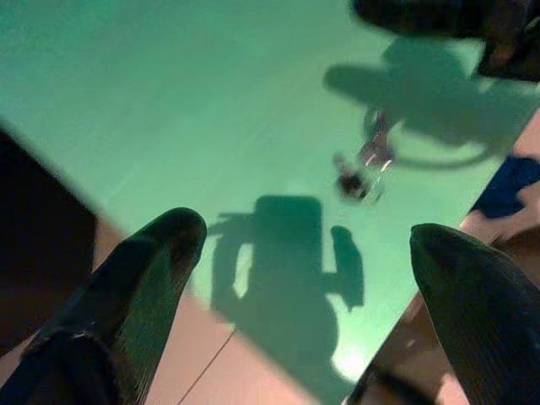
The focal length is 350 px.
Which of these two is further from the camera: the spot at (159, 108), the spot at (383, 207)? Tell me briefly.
That's the spot at (159, 108).
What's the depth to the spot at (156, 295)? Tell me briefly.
It's 7.4 cm away.
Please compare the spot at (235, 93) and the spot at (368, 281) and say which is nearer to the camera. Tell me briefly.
Going with the spot at (368, 281).
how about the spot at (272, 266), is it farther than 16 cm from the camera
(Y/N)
Y
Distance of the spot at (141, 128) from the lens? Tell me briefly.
About 27.6 cm from the camera.
